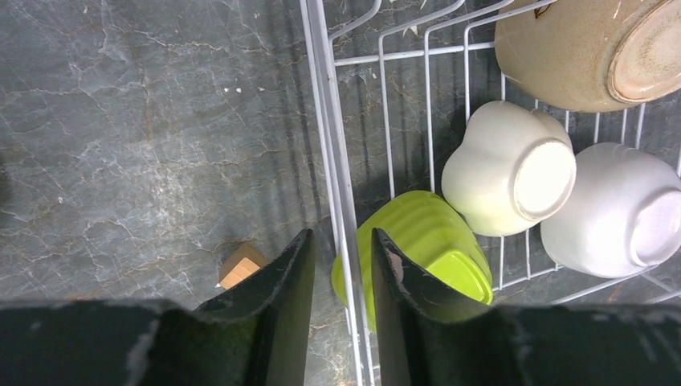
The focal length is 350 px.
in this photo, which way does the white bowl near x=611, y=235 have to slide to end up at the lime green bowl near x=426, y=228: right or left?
Left
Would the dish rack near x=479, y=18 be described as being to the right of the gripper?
Yep
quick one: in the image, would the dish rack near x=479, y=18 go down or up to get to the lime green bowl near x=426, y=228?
Down
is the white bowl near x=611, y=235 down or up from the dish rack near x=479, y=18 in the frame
Down
